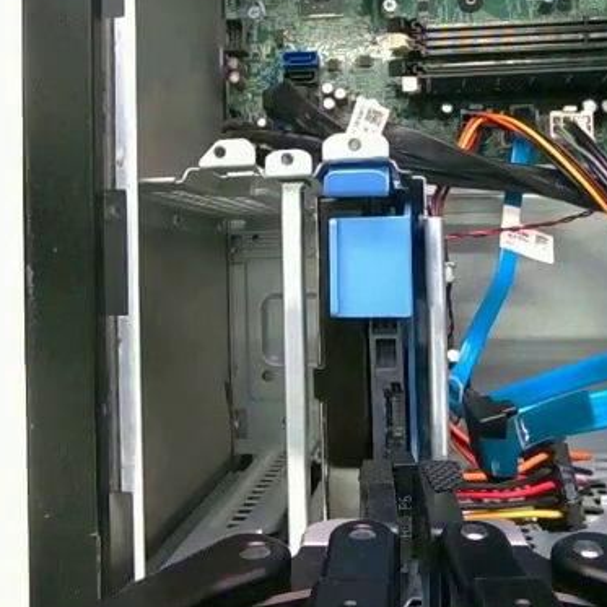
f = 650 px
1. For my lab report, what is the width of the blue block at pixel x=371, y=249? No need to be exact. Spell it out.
Twenty-one millimetres
